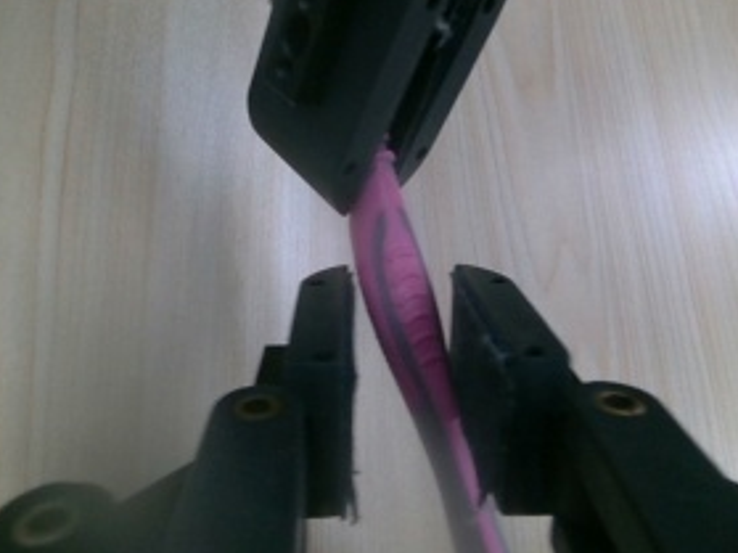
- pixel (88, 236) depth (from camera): 135 mm
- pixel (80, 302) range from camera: 130 mm
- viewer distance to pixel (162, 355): 135 mm
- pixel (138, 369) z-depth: 132 mm
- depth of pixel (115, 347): 131 mm
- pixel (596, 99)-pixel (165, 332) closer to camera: pixel (165, 332)
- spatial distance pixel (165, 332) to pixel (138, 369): 11 mm
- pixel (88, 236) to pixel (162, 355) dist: 34 mm
